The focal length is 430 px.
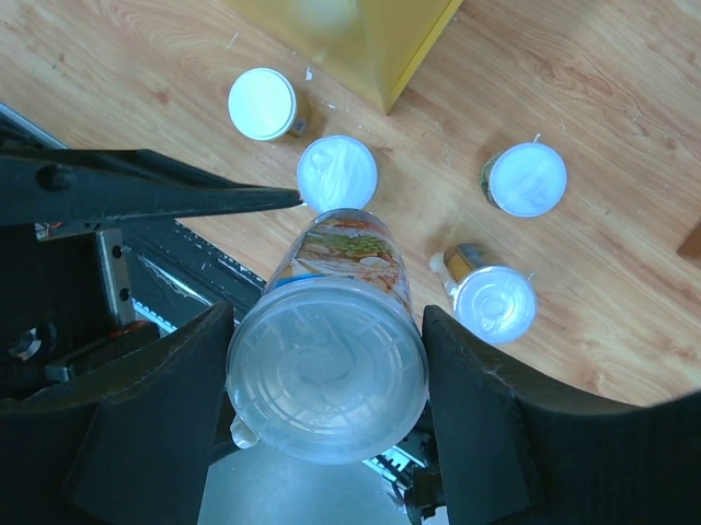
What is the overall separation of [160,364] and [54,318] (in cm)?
9.9

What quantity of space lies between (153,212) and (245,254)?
0.375 meters

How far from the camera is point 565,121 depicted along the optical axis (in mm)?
442

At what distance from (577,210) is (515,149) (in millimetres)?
127

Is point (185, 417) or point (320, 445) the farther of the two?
point (320, 445)

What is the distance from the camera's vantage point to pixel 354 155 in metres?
0.392

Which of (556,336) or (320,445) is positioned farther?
(556,336)

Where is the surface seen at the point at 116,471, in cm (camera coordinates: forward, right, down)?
(7.5, -4.1, 3.8)

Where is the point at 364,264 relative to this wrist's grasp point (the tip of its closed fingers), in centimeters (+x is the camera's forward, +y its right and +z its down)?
(1.1, 1.3, -1.8)

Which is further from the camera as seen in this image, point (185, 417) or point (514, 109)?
point (514, 109)

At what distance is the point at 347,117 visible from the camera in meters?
0.469

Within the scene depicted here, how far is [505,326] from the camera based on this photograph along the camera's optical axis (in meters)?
0.345

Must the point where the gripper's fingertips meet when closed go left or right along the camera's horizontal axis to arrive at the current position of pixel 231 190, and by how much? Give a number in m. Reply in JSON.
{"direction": "left", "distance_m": 0.035}

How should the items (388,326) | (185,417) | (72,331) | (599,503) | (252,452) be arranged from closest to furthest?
(599,503), (185,417), (388,326), (72,331), (252,452)

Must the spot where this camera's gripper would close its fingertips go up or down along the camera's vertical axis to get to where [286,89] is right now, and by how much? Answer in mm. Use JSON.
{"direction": "up", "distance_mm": 180}

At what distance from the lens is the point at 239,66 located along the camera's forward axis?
47.3 centimetres

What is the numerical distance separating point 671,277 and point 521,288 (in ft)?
0.800

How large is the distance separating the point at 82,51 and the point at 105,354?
1.548 ft

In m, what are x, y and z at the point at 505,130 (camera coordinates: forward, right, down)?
(0.451, 0.168, -0.138)

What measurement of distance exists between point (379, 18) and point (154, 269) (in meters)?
0.426

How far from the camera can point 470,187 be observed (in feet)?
1.531

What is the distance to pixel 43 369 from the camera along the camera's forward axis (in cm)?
16.2

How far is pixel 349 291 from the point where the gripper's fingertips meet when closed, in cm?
2.5

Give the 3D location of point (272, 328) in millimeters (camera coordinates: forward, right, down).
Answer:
(129, -23, 21)

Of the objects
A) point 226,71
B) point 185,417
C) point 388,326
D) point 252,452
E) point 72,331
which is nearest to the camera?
point 185,417

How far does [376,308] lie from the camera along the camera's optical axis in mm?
126

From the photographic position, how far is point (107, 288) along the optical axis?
188 millimetres
